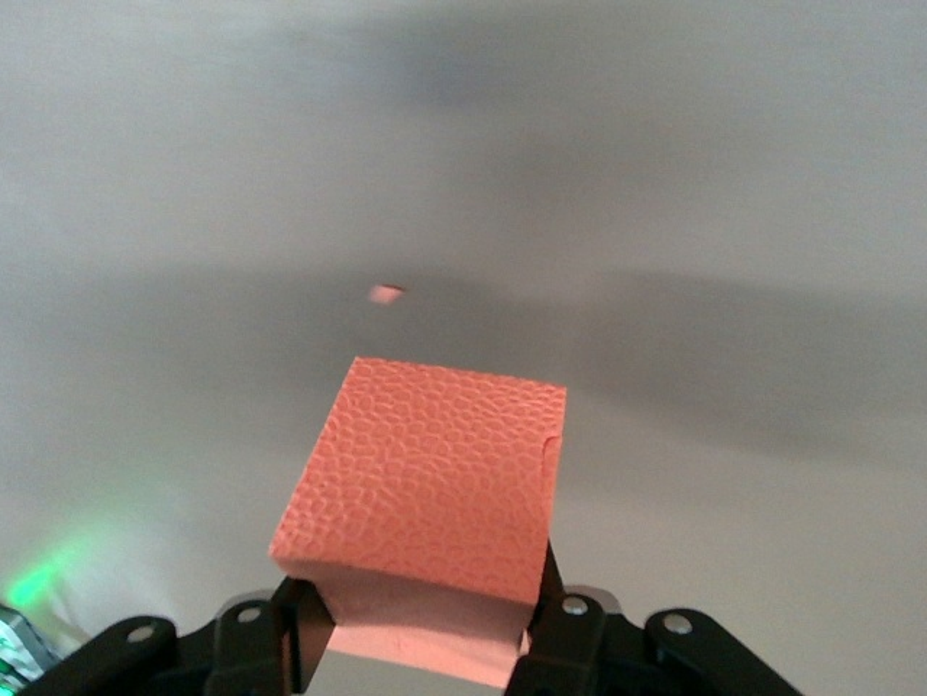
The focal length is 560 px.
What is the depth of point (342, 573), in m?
0.121
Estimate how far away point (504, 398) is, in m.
0.150
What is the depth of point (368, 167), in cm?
23.8
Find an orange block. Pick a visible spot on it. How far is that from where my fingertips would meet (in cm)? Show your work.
Where the fingertips would meet: at (430, 554), depth ~ 16.4 cm
Orange block: at (416, 521), depth ~ 12.4 cm
Forward = object depth - fingertip depth = 12.4 - 16.4 = -4.0 cm
Right of the fingertips ~ 0.0 cm
Down from the fingertips ~ -2.2 cm
Distance = sqrt(forward**2 + right**2 + down**2) = sqrt((-4.0)**2 + 0.0**2 + (-2.2)**2) = 4.6 cm
